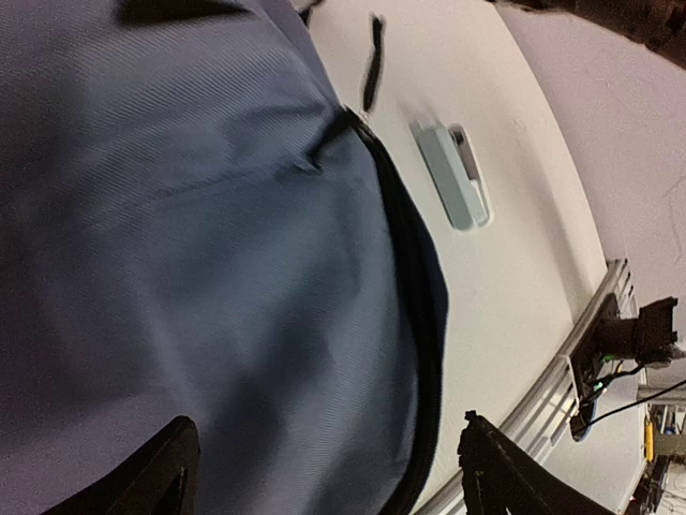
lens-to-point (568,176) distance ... 495mm.
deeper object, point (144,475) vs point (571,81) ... Point (571,81).
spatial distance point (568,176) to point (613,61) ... 216mm.
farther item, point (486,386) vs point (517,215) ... Point (517,215).
